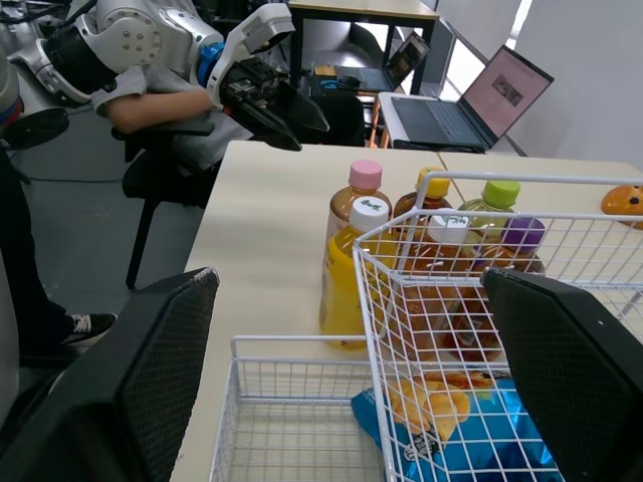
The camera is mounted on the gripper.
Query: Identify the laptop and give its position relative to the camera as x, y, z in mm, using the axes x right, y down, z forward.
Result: (431, -347, 1134)
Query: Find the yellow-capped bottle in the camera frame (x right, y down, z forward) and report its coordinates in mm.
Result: (14, 61, 344)
